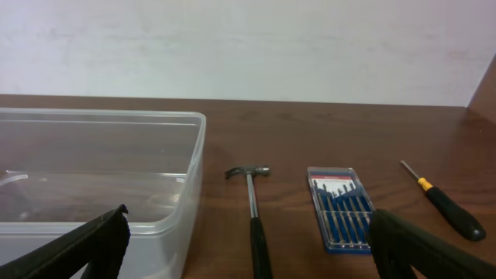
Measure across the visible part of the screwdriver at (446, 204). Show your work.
Physical span ≈ 15.2 cm
Edges: (402, 160), (481, 239)
Span in the image = √((481 - 402)² + (239 - 160)²) = 112 px
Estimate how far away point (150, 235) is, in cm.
19.2
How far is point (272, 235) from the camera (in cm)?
28.9
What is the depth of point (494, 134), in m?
0.51
